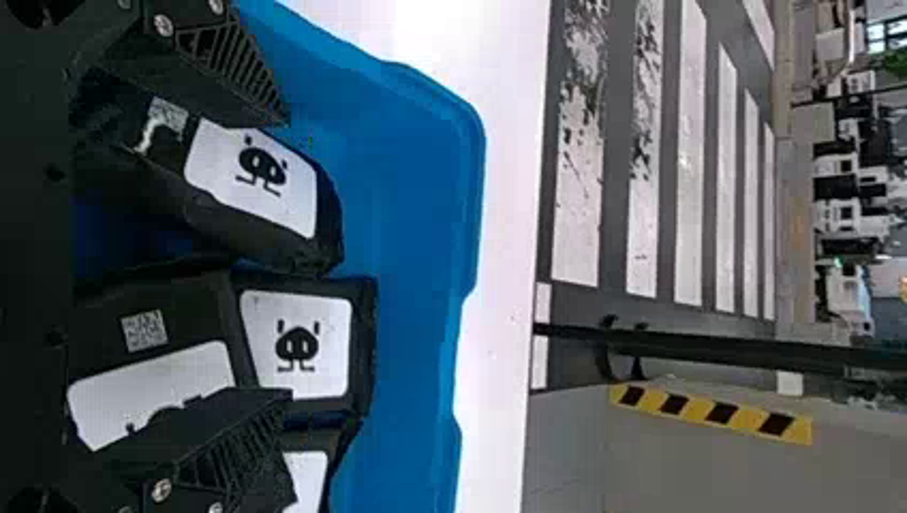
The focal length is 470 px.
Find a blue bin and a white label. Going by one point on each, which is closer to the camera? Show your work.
Blue bin: pixel (381, 125), depth ≈ 29.8 cm
White label: pixel (259, 178), depth ≈ 22.4 cm
Depths: 22.4 < 29.8
Closer: white label
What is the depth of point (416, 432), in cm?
28.6
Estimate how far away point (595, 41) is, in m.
2.273
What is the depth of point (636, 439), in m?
2.144
